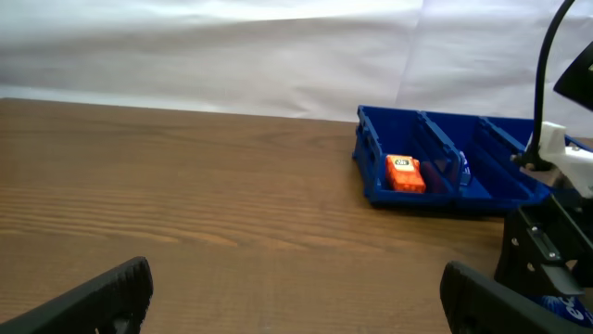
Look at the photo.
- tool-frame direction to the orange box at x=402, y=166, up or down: down
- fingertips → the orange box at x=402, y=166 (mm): 329
